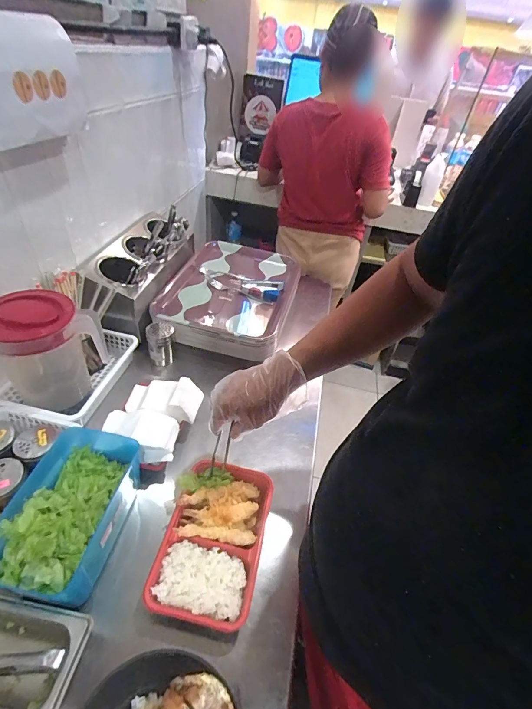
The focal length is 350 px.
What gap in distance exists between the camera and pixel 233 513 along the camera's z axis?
537 mm

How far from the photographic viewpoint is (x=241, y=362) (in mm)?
878

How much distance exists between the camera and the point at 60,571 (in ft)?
1.374

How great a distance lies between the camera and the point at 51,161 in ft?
2.108

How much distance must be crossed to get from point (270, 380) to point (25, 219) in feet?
1.838

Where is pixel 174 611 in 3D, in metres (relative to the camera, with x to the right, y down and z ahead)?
(-0.117, 0.327, 0.442)

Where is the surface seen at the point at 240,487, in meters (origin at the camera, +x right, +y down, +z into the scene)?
(-0.043, 0.220, 0.577)

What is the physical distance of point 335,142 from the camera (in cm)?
116.0

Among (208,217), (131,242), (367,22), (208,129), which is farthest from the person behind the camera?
(208,217)

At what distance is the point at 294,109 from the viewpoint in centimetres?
112.2

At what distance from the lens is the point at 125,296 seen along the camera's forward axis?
0.757 m

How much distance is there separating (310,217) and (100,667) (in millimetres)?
1316

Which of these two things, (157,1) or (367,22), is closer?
(157,1)

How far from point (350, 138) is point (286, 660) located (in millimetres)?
1358

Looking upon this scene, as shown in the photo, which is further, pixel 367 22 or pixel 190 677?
pixel 367 22

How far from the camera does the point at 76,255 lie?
2.583 feet

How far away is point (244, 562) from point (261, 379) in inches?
10.33

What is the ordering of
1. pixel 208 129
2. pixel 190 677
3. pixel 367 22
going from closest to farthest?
pixel 190 677, pixel 367 22, pixel 208 129

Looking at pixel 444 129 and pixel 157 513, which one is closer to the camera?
pixel 157 513

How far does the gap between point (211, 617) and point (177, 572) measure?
71 millimetres

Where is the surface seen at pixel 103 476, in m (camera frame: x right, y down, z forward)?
(-0.256, 0.192, 0.545)

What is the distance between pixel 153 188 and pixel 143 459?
46.09 inches

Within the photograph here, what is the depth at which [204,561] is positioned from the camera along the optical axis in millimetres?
483
